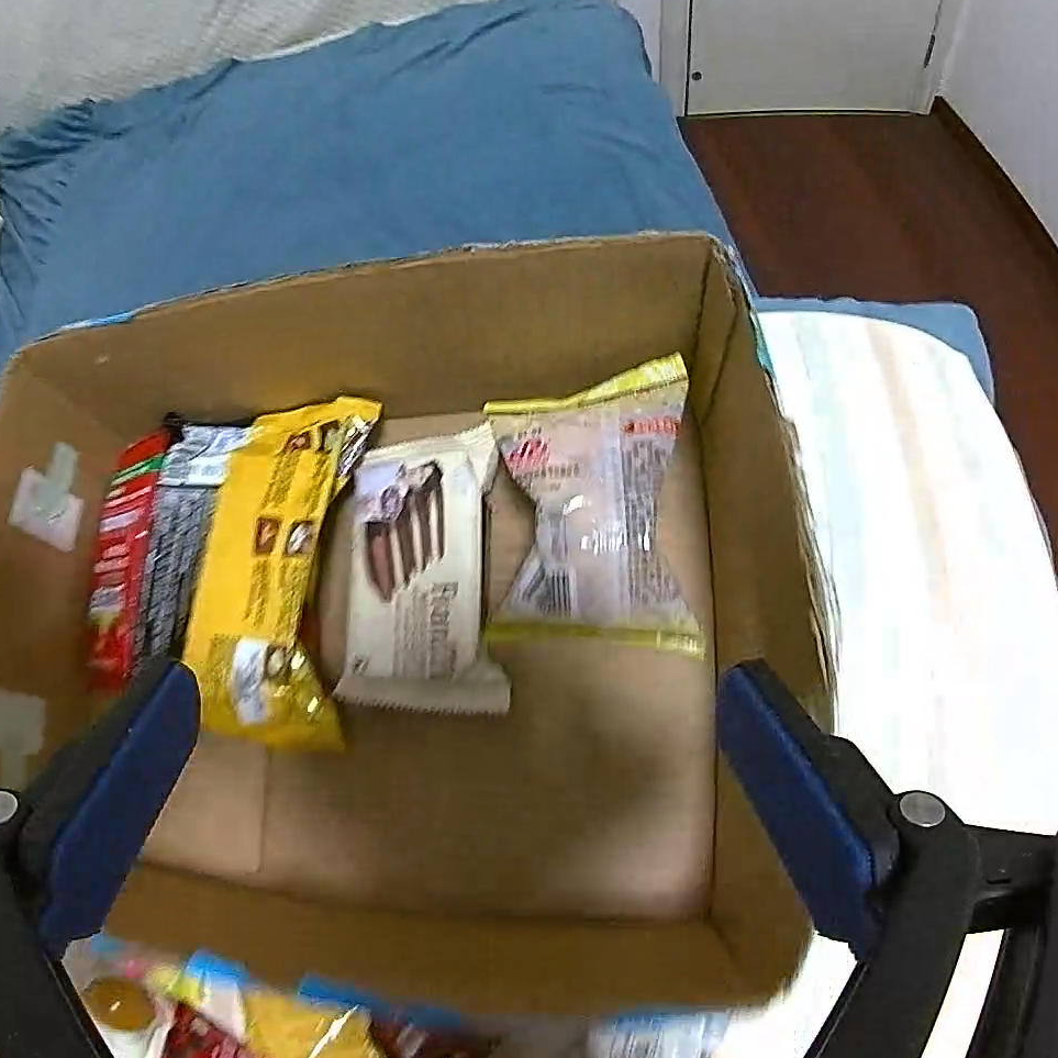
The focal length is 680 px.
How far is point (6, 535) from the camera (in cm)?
27.3
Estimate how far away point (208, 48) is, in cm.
114.8
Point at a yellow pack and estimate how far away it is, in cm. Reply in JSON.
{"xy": [262, 689], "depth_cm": 25.7}
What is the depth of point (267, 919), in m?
0.208
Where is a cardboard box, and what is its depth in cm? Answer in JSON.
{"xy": [567, 853], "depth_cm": 23.5}
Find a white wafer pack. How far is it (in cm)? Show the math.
Location: (414, 620)
Endpoints: (422, 440), (422, 709)
Size in pixels = 709 - 440 = 269 px
Actual size ≈ 11.1 cm
Distance = focal length * actual size / size in pixels = 680 * 11.1 / 269 = 28.1 cm
